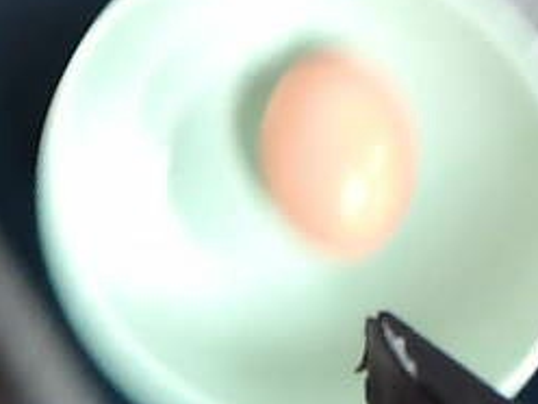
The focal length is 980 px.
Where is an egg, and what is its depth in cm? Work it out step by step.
Pixel: (337, 137)
Edge pixels: (338, 51), (338, 257)
Size in the image = 257 - 51 = 206 px
Actual size: about 6.0 cm
Depth = focal length * actual size / size in the image = 980 * 6.0 / 206 = 28.5 cm
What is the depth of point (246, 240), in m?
0.298
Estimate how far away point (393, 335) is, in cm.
12.0
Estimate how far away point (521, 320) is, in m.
0.253
